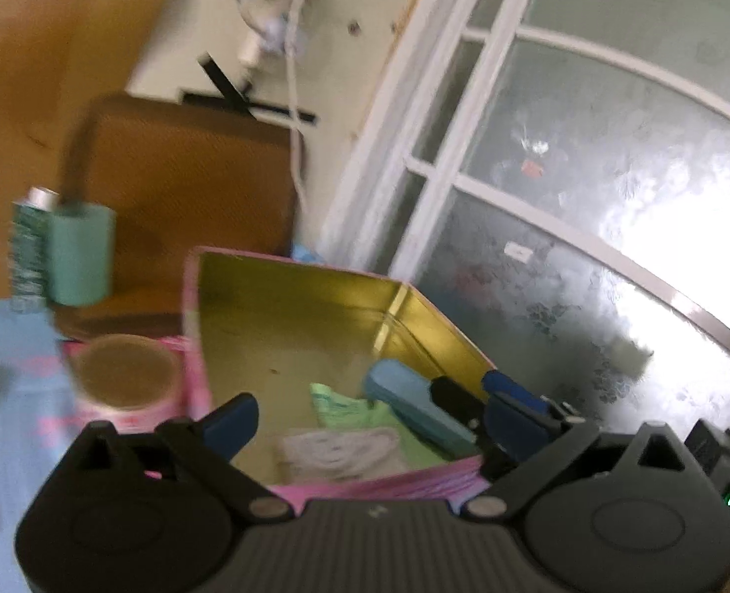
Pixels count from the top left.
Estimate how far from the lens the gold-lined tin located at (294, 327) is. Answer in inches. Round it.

17 inches.

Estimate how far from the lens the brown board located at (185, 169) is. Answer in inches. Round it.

16 inches.

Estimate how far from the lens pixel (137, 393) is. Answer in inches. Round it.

8 inches.

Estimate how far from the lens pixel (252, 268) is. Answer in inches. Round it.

16 inches.

